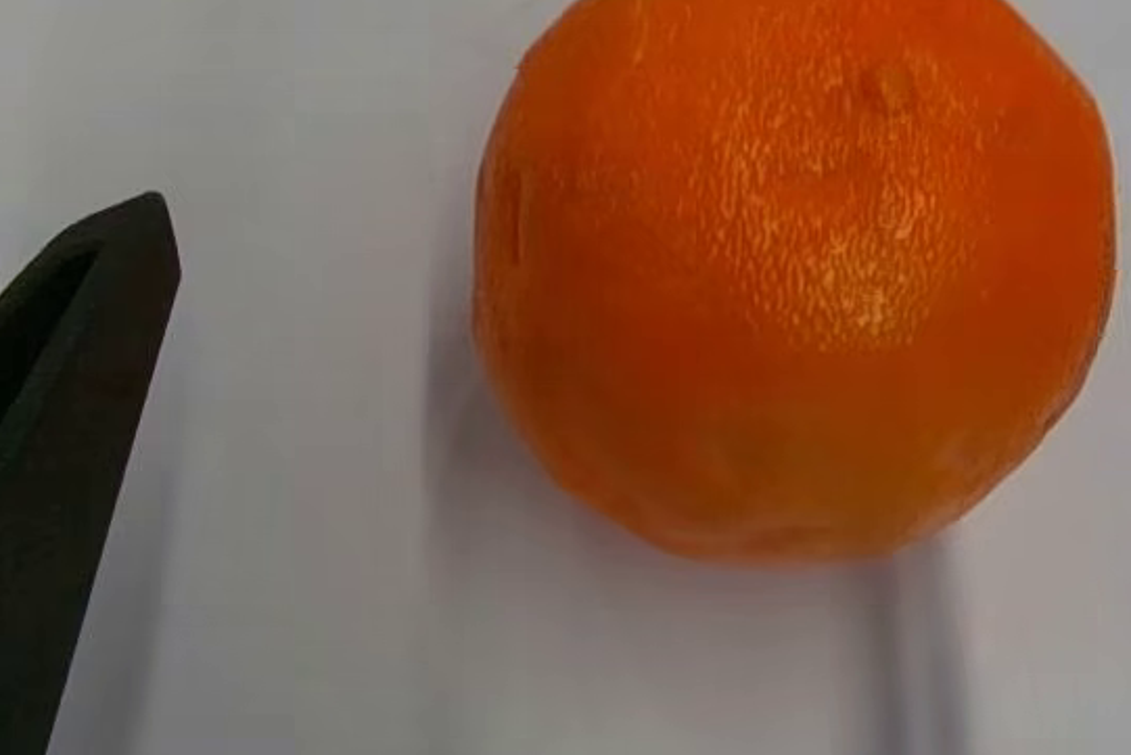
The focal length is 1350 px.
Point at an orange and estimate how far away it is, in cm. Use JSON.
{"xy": [799, 258], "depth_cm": 13.4}
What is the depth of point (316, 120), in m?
0.219
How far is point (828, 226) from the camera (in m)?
0.135
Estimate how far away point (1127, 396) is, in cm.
20.7
